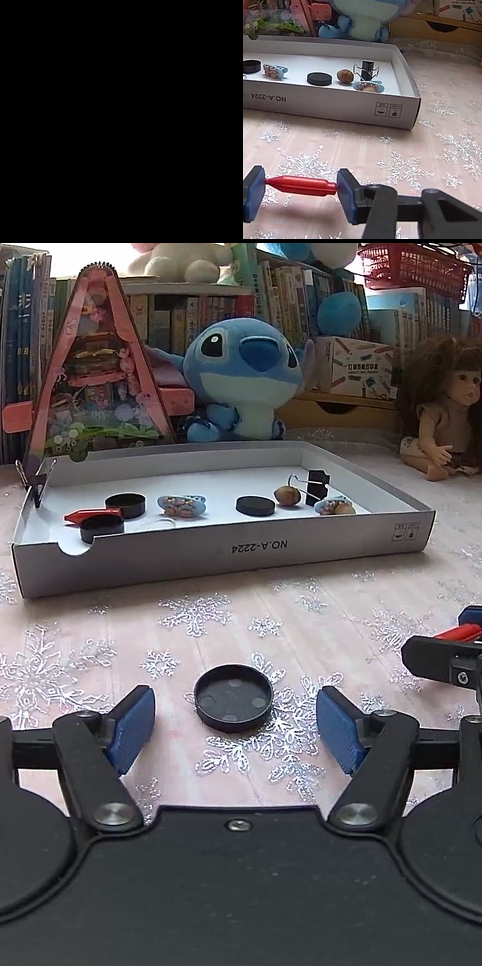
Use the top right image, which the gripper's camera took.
Prompt: how far away is pixel x=368, y=62 from the camera in this shot
Response: ~343 mm

Prompt: How far off is pixel x=481, y=144 from whoever took this picture?
Response: ~265 mm

Prompt: I need to know: is pixel x=467, y=122 nearer the camera than the red peg @ x=302, y=185 is?
Response: Nope

